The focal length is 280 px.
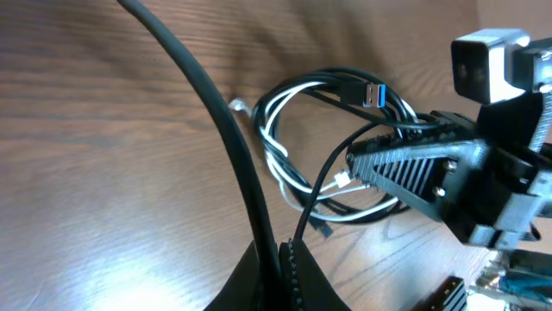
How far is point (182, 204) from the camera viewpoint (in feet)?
0.860

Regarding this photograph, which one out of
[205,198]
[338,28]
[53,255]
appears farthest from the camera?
[338,28]

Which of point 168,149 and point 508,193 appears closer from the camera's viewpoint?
point 508,193

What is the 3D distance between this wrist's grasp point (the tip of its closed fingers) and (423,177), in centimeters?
14.5

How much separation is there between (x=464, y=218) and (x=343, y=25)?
327 mm

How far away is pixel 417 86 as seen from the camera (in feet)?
1.761

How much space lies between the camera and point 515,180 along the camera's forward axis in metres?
0.167

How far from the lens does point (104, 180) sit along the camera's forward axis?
22.5cm

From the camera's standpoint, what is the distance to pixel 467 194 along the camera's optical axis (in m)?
0.190

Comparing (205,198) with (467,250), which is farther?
(467,250)

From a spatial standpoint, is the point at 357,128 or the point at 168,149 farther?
the point at 357,128

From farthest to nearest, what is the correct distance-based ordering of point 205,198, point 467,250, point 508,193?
point 467,250
point 205,198
point 508,193

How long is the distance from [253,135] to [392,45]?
13.33 inches

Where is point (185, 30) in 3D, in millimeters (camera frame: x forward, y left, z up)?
(269, 89, 121)

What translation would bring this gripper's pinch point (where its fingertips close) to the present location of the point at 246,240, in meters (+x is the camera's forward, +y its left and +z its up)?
(0.206, 0.033, -0.057)

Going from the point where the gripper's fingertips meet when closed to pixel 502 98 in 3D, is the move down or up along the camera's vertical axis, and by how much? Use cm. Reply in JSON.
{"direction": "up", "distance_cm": 7.0}

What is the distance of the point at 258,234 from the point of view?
89mm

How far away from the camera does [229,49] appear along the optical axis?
297 millimetres

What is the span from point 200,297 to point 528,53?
314 millimetres

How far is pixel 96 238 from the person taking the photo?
0.722ft

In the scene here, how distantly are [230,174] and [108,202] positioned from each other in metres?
0.112

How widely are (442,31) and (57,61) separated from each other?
704 millimetres

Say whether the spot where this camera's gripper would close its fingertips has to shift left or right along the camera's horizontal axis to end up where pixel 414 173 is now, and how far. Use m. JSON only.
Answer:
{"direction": "right", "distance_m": 0.096}

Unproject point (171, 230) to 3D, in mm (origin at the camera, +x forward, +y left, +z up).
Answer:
(255, 97, -68)

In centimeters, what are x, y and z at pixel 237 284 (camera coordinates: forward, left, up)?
(6.5, 0.9, -3.0)

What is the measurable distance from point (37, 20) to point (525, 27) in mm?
961

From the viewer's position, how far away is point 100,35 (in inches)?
8.92
